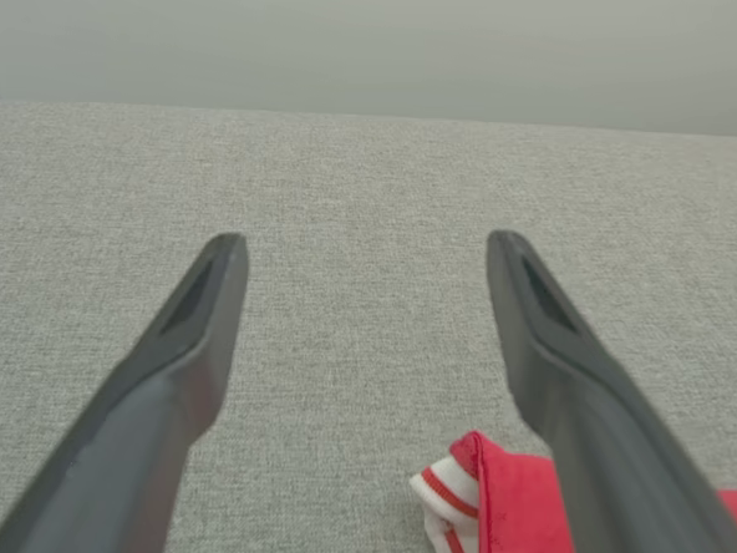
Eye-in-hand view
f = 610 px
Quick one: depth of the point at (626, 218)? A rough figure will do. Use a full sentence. The distance from the camera to the point at (626, 218) is 34 cm.
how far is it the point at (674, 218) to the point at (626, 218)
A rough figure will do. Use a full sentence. Measured point to point, the point at (674, 218) and the point at (626, 218) are 3 cm apart.
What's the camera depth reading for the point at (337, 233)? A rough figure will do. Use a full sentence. Measured from the camera, the point at (337, 233) is 30 cm away.
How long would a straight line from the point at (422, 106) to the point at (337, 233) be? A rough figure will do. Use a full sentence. distance from the point at (422, 106) to the point at (337, 233) is roughly 40 cm
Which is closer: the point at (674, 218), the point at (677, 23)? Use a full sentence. For the point at (674, 218) versus the point at (677, 23), closer to the camera is the point at (674, 218).
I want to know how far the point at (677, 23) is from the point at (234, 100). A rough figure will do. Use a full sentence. The segment joining the point at (677, 23) and the point at (234, 100) has a length of 47 cm.
